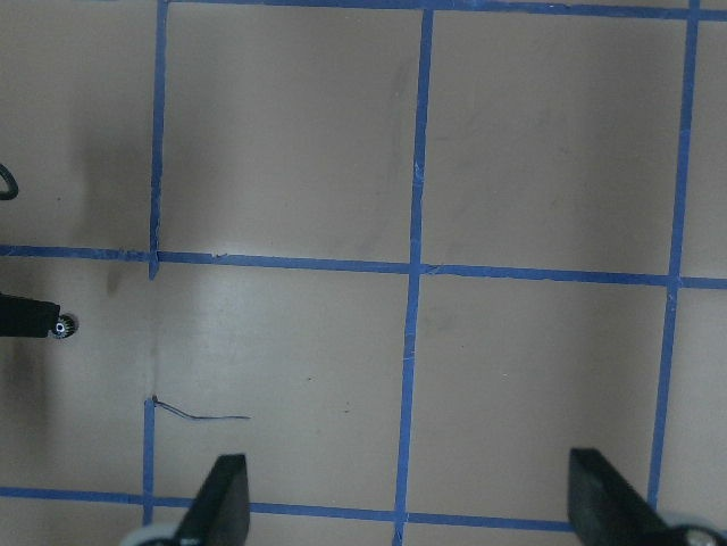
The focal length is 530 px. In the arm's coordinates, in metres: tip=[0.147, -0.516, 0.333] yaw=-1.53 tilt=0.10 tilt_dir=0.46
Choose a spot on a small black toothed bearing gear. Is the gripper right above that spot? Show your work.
Small black toothed bearing gear: pixel (66, 324)
Spot straight below the gripper: (395, 333)
Offset right in the image ~ -0.309 m
Offset up in the image ~ 0.016 m
Image right, in the arm's axes = (cos(yaw), sin(yaw)) = (cos(-1.53), sin(-1.53)) = (0.041, -0.999)
Image up, in the arm's axes = (-sin(yaw), cos(yaw)) = (0.999, 0.041)
Move = offset right * image right + offset up * image up = -0.309 * (0.041, -0.999) + 0.016 * (0.999, 0.041) = (0.003, 0.309) m
Target = tip + move = (0.147, -0.516) + (0.003, 0.309) = (0.150, -0.207) m
Distance to move = sqrt(0.003**2 + 0.309**2) = 0.309 m
Lined up (within 0.02 m)? 0.309 >= 0.02, so no
